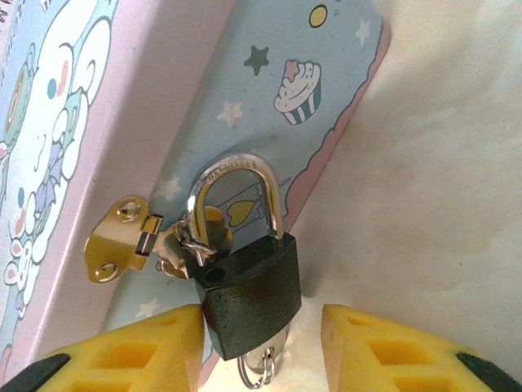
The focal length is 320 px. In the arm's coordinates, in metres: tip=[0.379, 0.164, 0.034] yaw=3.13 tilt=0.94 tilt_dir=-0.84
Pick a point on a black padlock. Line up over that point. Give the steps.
Black padlock: at (248, 298)
Spot straight below the gripper: (263, 320)
Offset right in the image ≈ 0.003 m
Offset up in the image ≈ 0.008 m
Image right, in the arm's axes = (cos(yaw), sin(yaw)) = (cos(3.13), sin(3.13)) = (-1.000, 0.012)
Image up, in the arm's axes = (-sin(yaw), cos(yaw)) = (-0.012, -1.000)
Move = offset right · image right + offset up · image up = 0.003 · (-1.000, 0.012) + 0.008 · (-0.012, -1.000) = (-0.003, -0.008) m
Target = tip + move = (0.379, 0.164) + (-0.003, -0.008) = (0.376, 0.156) m
Distance to move = √((-0.003)² + (-0.008)²) = 0.009 m
Already lined up (within 0.02 m)? 0.009 < 0.02, so yes
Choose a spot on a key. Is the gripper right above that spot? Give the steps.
Key: at (259, 369)
Spot straight below the gripper: (263, 320)
Offset right in the image ≈ -0.015 m
Offset up in the image ≈ -0.019 m
Image right, in the arm's axes = (cos(yaw), sin(yaw)) = (cos(3.13), sin(3.13)) = (-1.000, 0.012)
Image up, in the arm's axes = (-sin(yaw), cos(yaw)) = (-0.012, -1.000)
Move = offset right · image right + offset up · image up = -0.015 · (-1.000, 0.012) + (-0.019) · (-0.012, -1.000) = (0.015, 0.019) m
Target = tip + move = (0.379, 0.164) + (0.015, 0.019) = (0.394, 0.183) m
Distance to move = √(0.015² + 0.019²) = 0.024 m
Lined up (within 0.02 m)? 0.024 ≥ 0.02, so no
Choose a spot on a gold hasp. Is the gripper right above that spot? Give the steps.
Gold hasp: at (123, 241)
Spot straight below the gripper: (263, 320)
Offset right in the image ≈ -0.010 m
Offset up in the image ≈ 0.022 m
Image right, in the arm's axes = (cos(yaw), sin(yaw)) = (cos(3.13), sin(3.13)) = (-1.000, 0.012)
Image up, in the arm's axes = (-sin(yaw), cos(yaw)) = (-0.012, -1.000)
Move = offset right · image right + offset up · image up = -0.010 · (-1.000, 0.012) + 0.022 · (-0.012, -1.000) = (0.010, -0.022) m
Target = tip + move = (0.379, 0.164) + (0.010, -0.022) = (0.389, 0.142) m
Distance to move = √(0.010² + (-0.022)²) = 0.024 m
Lined up (within 0.02 m)? 0.024 ≥ 0.02, so no
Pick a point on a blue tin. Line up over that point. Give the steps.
Blue tin: at (269, 82)
Spot straight below the gripper: (263, 320)
Offset right in the image ≈ 0.018 m
Offset up in the image ≈ 0.061 m
Image right, in the arm's axes = (cos(yaw), sin(yaw)) = (cos(3.13), sin(3.13)) = (-1.000, 0.012)
Image up, in the arm's axes = (-sin(yaw), cos(yaw)) = (-0.012, -1.000)
Move = offset right · image right + offset up · image up = 0.018 · (-1.000, 0.012) + 0.061 · (-0.012, -1.000) = (-0.019, -0.061) m
Target = tip + move = (0.379, 0.164) + (-0.019, -0.061) = (0.360, 0.103) m
Distance to move = √((-0.019)² + (-0.061)²) = 0.064 m
Already lined up (within 0.02 m)? 0.064 ≥ 0.02, so no
